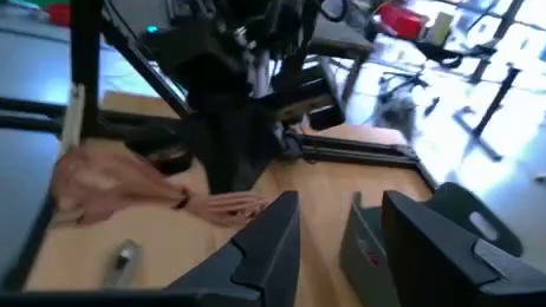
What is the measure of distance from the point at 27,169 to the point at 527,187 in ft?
10.083

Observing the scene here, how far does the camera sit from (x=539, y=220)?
237.5cm

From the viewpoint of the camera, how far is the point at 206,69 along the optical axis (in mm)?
291

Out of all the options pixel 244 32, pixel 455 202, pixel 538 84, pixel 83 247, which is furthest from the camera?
pixel 538 84

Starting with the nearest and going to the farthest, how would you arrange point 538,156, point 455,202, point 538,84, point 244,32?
point 244,32
point 455,202
point 538,156
point 538,84

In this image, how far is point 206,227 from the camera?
0.633 metres

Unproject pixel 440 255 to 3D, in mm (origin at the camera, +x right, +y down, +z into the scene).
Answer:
(30, 18, 67)

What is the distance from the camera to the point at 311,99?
0.961 feet

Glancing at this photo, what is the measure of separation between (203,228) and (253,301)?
59.2cm

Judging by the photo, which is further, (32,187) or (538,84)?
(538,84)

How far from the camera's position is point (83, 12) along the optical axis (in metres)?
0.599

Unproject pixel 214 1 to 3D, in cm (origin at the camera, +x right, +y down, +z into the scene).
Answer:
(-4.9, -13.0, 32.7)

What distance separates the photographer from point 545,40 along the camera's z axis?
3.967 metres

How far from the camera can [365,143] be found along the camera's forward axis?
95.0 centimetres

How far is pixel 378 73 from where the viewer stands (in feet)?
11.859

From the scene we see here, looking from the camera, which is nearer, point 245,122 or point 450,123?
point 245,122

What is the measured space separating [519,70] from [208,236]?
295.5cm

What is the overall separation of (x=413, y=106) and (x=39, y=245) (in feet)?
10.393

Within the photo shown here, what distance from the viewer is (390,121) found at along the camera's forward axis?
2993 millimetres

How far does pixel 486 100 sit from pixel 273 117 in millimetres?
4070

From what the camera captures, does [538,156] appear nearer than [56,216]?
No

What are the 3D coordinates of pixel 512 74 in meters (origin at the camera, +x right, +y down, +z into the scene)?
(1.850, -0.607, 2.758)

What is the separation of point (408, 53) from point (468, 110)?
2.634 feet
